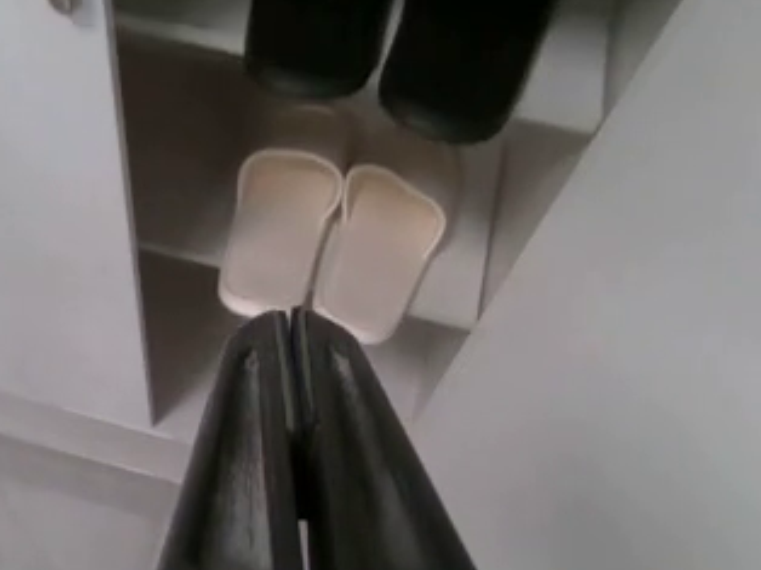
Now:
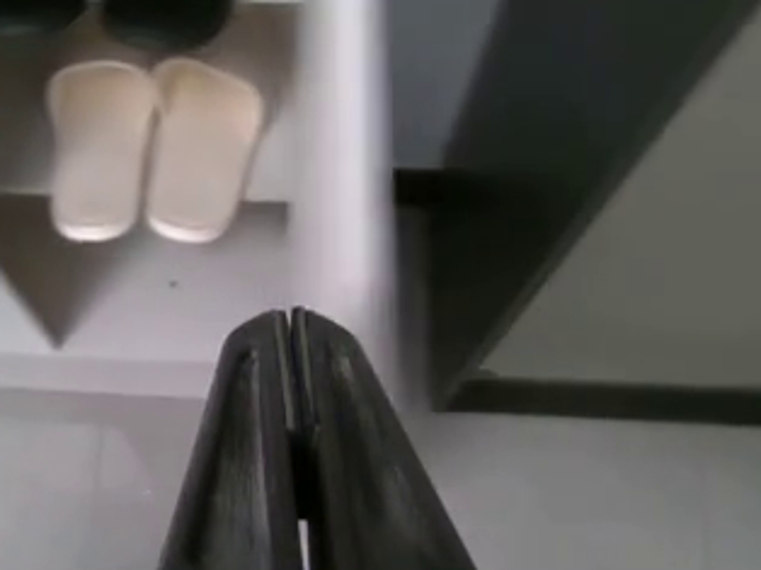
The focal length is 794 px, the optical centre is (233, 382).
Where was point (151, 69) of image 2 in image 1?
[346, 170]
